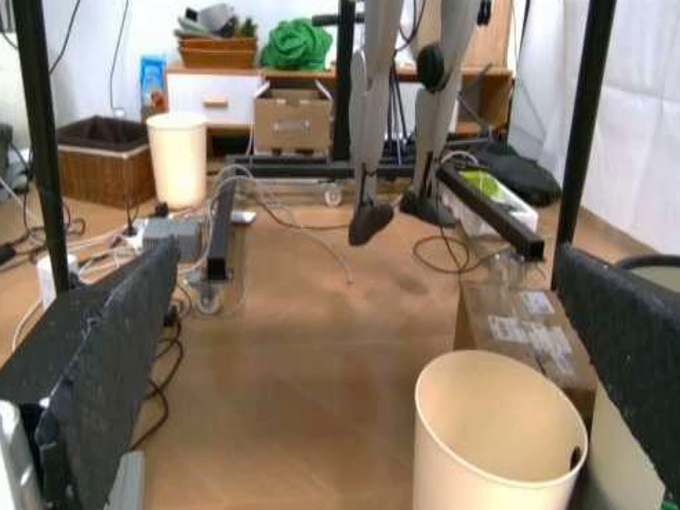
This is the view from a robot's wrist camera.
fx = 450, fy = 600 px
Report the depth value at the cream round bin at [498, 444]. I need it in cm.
73.4 cm
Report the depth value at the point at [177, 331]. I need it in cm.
117.5 cm
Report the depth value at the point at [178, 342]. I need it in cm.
114.2 cm
